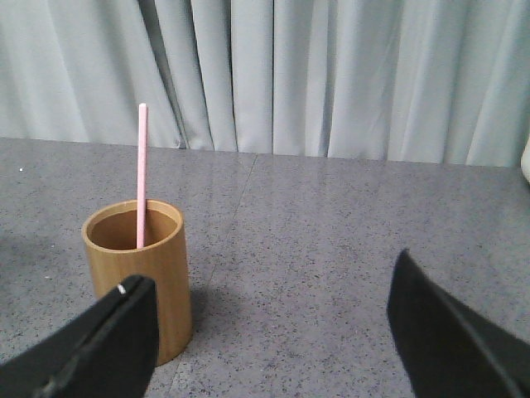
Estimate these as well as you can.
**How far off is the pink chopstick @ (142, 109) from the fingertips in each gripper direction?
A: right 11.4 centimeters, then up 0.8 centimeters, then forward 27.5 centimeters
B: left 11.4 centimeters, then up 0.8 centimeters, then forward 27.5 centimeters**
B

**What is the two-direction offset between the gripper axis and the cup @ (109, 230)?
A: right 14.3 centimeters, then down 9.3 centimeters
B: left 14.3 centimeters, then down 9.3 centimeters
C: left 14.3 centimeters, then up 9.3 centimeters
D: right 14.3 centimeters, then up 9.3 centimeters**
B

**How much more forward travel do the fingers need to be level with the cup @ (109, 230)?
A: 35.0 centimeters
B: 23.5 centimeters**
B

